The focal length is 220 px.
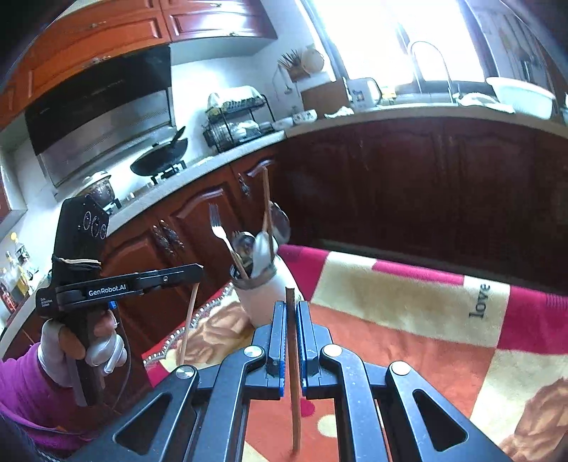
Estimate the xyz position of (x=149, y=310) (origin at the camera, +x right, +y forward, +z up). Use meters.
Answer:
(-0.560, 0.750, -0.239)

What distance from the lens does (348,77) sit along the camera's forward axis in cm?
116.0

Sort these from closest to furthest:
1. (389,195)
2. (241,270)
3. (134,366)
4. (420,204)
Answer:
(241,270), (134,366), (420,204), (389,195)

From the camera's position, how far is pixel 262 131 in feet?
4.498

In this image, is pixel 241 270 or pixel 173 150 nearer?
pixel 241 270

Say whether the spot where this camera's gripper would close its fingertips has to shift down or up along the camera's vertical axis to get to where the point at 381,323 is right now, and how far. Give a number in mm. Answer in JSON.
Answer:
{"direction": "down", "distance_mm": 76}

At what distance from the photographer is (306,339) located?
0.086 m

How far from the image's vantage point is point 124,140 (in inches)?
34.65

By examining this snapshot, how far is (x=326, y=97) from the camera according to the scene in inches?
49.66

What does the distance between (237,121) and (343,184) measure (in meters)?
0.986

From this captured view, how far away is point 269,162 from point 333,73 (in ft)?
3.106

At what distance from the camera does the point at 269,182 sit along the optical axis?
1.098 m

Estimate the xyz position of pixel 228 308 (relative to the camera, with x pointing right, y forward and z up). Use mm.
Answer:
(-132, 478, -127)

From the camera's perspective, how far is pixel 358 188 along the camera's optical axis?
1013 mm

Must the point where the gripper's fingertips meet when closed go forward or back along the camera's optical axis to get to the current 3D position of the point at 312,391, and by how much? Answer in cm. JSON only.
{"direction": "back", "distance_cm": 6.3}

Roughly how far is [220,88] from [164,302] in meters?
1.536

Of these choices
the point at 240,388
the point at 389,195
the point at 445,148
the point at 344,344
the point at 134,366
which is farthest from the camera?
the point at 389,195

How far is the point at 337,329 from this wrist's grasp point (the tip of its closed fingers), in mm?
241

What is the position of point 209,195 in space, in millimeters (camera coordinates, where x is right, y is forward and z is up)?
(-325, 875, 241)

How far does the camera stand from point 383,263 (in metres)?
0.346

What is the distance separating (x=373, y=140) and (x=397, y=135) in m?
0.115

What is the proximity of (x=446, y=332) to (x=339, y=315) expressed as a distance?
184mm

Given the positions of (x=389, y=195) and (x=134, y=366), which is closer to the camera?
(x=134, y=366)

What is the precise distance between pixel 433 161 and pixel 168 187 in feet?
3.441

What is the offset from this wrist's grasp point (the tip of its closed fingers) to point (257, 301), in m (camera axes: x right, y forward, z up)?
(-0.045, 0.202, -0.040)

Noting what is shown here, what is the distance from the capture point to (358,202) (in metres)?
1.061
